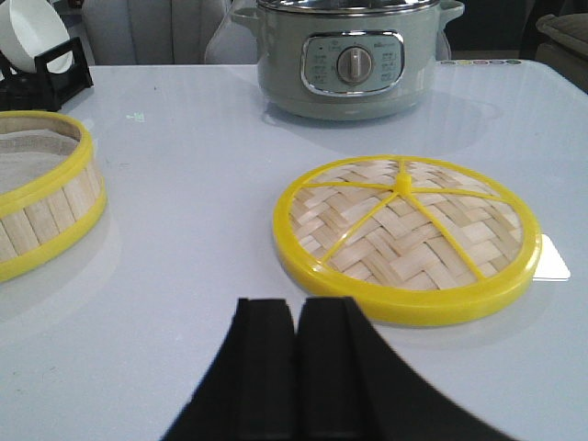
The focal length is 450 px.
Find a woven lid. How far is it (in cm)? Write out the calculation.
Position in the image: (421, 238)
Edge pixels: (274, 221), (538, 258)
Apparent size = sqrt((538 - 274)**2 + (258 - 221)**2) = 267 px
Physical size ~ 20.4 cm
Depth = focal length * physical size / apparent size = 450 * 20.4 / 267 = 34.4 cm
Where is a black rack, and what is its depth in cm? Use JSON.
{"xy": [43, 89], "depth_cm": 65.5}
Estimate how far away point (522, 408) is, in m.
0.259
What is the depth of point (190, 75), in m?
0.802
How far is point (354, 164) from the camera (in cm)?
45.2
